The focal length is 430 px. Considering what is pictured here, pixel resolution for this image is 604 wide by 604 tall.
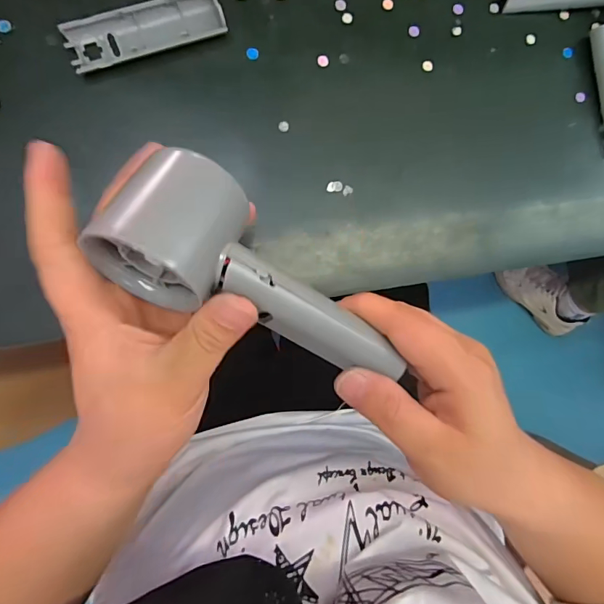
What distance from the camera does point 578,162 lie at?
1.096 feet

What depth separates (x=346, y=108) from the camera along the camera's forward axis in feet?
1.026

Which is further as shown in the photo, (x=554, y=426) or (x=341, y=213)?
(x=554, y=426)

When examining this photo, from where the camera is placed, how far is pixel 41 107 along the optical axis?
0.961 ft

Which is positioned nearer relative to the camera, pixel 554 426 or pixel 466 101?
pixel 466 101

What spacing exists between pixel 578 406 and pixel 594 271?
58.0 centimetres

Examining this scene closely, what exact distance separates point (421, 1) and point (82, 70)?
0.257m

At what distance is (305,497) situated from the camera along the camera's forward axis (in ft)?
1.123

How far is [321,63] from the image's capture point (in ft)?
1.018

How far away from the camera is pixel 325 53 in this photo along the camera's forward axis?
1.019 ft

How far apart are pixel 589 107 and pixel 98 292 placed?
0.390 metres

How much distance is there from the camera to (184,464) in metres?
0.425

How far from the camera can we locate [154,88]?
299 millimetres

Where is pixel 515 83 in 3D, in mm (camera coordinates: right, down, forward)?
(174, -179, 328)

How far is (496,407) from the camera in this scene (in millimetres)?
212

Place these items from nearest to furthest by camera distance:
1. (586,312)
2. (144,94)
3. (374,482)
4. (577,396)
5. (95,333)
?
(95,333) → (144,94) → (374,482) → (586,312) → (577,396)

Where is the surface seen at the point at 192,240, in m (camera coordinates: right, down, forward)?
(-0.046, -0.027, 0.186)

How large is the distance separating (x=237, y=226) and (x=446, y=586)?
0.228m

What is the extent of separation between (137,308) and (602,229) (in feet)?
1.148

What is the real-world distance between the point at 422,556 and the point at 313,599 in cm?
7.4

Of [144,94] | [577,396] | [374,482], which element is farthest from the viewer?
[577,396]

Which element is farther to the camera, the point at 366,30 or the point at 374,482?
the point at 374,482

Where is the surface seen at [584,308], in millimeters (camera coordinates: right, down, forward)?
(687, 13, 1005)
